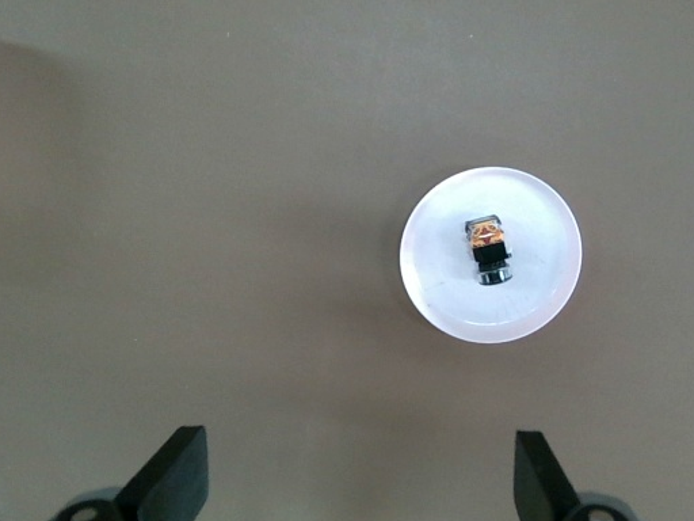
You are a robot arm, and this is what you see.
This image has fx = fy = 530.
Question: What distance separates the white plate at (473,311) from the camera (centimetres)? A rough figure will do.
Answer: That's 56 centimetres.

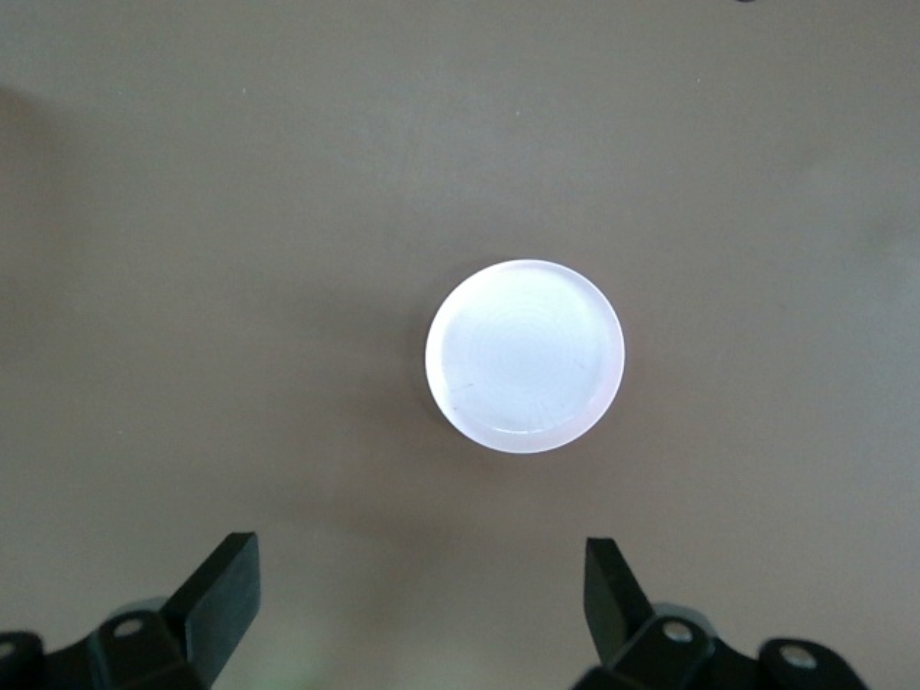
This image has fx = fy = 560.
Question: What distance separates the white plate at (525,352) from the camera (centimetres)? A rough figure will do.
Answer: That's 53 centimetres.

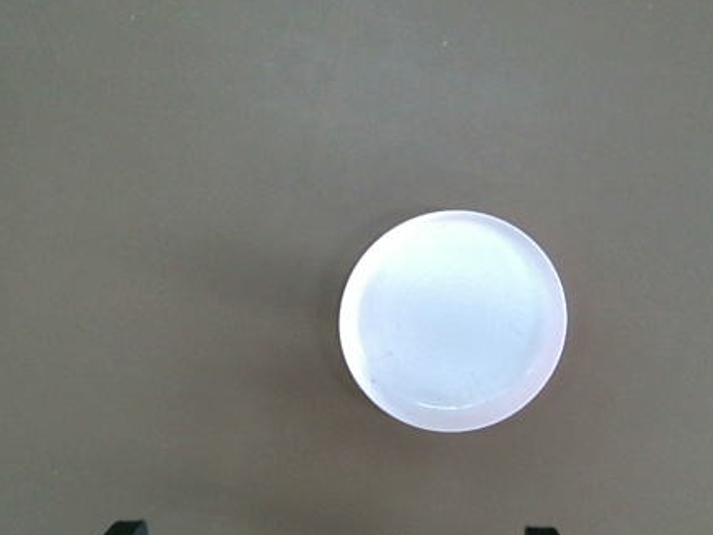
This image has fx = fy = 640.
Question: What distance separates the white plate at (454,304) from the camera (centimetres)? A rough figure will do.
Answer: That's 53 centimetres.

